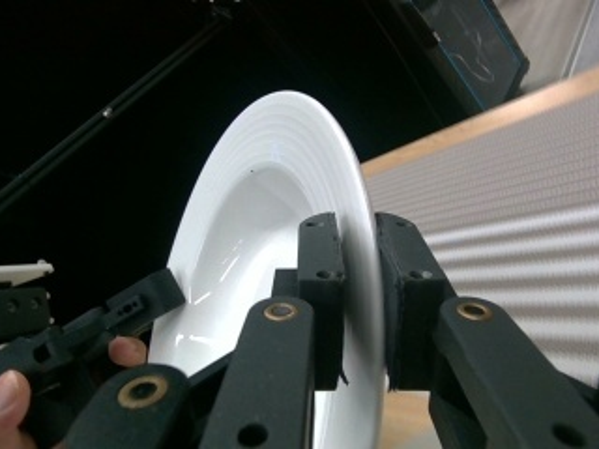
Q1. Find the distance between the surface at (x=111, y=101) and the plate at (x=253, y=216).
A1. Measured in 3D, the distance from the surface at (x=111, y=101) to the plate at (x=253, y=216) is 113.3 cm.

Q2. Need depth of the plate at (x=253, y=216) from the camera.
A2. The z-distance from the camera to the plate at (x=253, y=216) is 20.3 cm.

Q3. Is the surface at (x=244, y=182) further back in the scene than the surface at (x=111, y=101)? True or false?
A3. False

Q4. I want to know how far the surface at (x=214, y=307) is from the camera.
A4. From the viewpoint of this photo, the surface at (x=214, y=307) is 22.9 cm away.

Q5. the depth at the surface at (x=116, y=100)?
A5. In this image, the depth of the surface at (x=116, y=100) is roughly 115.5 cm.

